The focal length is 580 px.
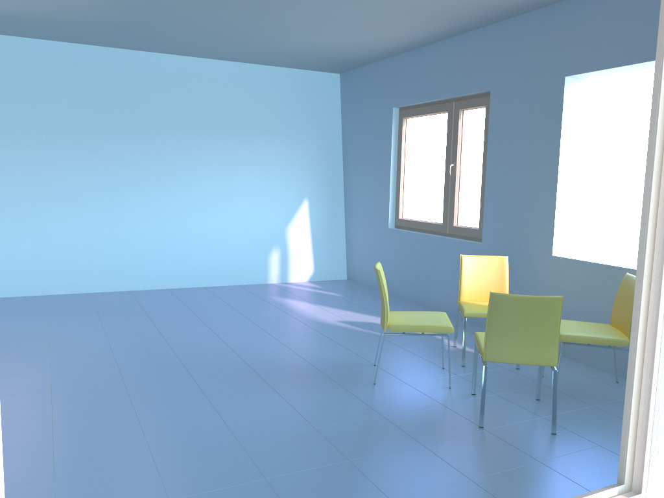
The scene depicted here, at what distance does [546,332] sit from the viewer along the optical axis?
9.27 feet

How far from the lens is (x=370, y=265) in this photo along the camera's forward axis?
21.4 ft

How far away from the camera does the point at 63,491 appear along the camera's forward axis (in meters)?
2.24

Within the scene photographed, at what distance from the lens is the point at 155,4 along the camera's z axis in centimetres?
435

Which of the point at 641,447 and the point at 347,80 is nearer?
the point at 641,447

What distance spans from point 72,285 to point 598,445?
501 cm

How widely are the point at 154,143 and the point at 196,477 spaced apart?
443cm

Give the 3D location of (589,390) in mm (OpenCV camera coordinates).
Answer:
(1554, 853, 3476)

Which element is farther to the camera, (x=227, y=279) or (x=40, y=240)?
(x=227, y=279)

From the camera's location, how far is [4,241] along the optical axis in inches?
218

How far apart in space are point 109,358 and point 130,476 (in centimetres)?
163

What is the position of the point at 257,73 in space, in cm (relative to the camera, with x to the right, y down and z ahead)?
(-85, -201, 658)

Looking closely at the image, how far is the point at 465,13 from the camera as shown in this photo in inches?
172

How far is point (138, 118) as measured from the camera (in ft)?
19.7

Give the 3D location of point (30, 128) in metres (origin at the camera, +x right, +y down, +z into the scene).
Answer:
(-2.91, -1.16, 5.54)

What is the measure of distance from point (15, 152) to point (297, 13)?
3.07 m

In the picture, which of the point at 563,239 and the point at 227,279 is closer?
the point at 563,239

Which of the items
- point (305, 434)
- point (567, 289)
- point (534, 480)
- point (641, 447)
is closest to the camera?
point (641, 447)

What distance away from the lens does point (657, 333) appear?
2.40 ft

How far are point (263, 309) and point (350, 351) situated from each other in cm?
145

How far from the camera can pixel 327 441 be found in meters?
2.72

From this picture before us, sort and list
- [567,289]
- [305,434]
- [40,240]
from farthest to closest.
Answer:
[40,240] → [567,289] → [305,434]

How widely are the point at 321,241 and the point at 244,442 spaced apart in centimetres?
436
